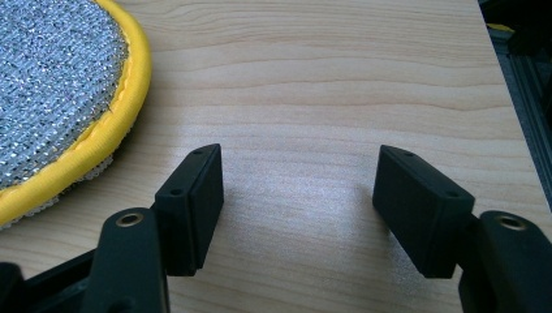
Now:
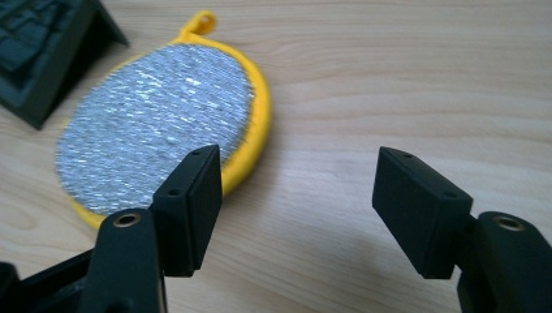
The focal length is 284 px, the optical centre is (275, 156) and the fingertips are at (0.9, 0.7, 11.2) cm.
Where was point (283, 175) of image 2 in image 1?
[169, 155]
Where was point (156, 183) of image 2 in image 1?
out of view
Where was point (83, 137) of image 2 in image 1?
out of view
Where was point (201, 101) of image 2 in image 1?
[45, 56]
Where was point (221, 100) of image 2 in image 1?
[75, 56]
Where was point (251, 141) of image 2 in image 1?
[117, 109]
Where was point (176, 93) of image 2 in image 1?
[9, 46]
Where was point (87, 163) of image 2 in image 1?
out of view
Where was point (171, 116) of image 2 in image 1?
[1, 77]
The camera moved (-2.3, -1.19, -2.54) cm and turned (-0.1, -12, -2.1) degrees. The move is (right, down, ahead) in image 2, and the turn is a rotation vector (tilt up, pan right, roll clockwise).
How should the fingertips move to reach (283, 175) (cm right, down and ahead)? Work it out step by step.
Match in image 1: (169, 155)
Lens distortion: small
Corrected for the turn = (169, 155) rotated by (0.1, 12, 2.1) degrees = (233, 152)
Shift in x = 233 − 283 = -50 px
Pixels from centre = 233 − 275 = -42 px
Depth = (focal length × move right − pixels from centre × move ahead) / shift = (284 × (-2.3) − (-42) × (-2.54)) / (-50) = (-653.2 − 106.68) / (-50) = -759.88 / (-50) = 15.2 cm
Right of the camera = (x − centre x) × depth / focal length = (283 − 275) × 15.2 / 284 = 0.4 cm
Down from the camera = (y − centre y) × depth / focal length = (175 − 156) × 15.2 / 284 = 1.0 cm
Offset = (right, down, depth) − fingertips = (0.4, 1.0, 15.2) − (0.9, 0.7, 11.2) = (-0.5, 0.3, 4.0) cm
Between the fingers? no
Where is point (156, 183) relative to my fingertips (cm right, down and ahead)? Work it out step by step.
Match in image 1: out of view, so can't triangulate
Depth by eye ≈ 12.8 cm
Right of the camera = (x − centre x) × depth / focal length = (156 − 275) × 12.8 / 284 = -5.4 cm
Down from the camera = (y − centre y) × depth / focal length = (183 − 156) × 12.8 / 284 = 1.2 cm
Offset = (right, down, depth) − fingertips = (-5.4, 1.2, 12.8) − (0.9, 0.7, 11.2) = (-6.3, 0.5, 1.6) cm
Between the fingers? no
